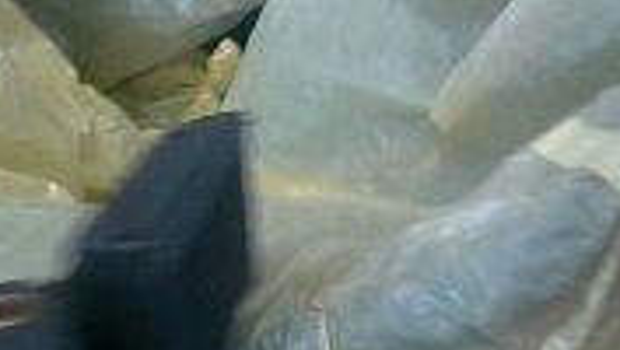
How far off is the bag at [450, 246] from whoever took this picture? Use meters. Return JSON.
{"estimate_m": 0.097}

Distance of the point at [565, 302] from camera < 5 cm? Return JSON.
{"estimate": false}

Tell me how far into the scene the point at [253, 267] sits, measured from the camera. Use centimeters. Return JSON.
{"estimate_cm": 10.6}

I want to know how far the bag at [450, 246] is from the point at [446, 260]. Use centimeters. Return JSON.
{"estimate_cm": 0.2}

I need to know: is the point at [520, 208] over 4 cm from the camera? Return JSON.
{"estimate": true}

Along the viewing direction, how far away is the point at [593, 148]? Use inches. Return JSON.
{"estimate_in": 3.9}

